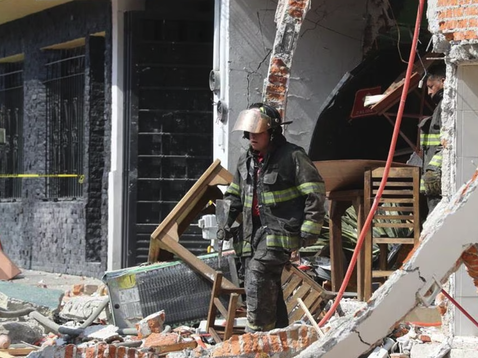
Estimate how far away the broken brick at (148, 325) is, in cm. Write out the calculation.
Endpoints: (136, 328), (165, 318)
Actual span ≈ 26.5 cm
Span in the image = √((165 - 136)² + (328 - 318)²) = 31 px
Focal length ≈ 1870 px
Distance = focal length · actual span / span in the image = 1870 · 26.5 / 31 = 1598.5 cm
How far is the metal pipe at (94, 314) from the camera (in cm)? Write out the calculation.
Endpoints: (109, 297), (81, 328)
Actual span ≈ 38.9 cm
Span in the image = √((109 - 81)² + (328 - 297)²) = 42 px
Distance = focal length · actual span / span in the image = 1870 · 38.9 / 42 = 1732.0 cm
